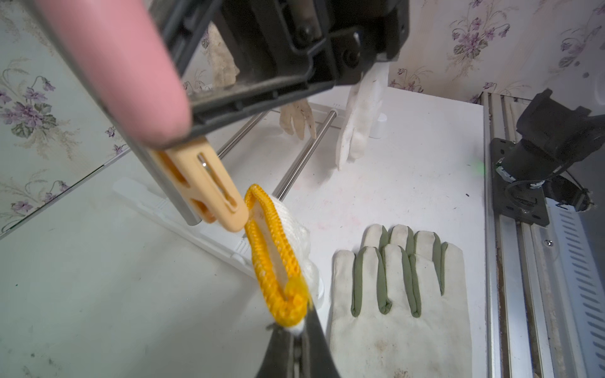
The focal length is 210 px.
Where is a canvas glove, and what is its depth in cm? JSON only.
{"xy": [400, 334], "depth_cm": 24.3}
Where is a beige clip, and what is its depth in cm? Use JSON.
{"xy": [190, 163], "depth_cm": 7.7}
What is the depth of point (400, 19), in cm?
8.3
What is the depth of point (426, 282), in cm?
27.6
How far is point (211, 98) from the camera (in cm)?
7.1
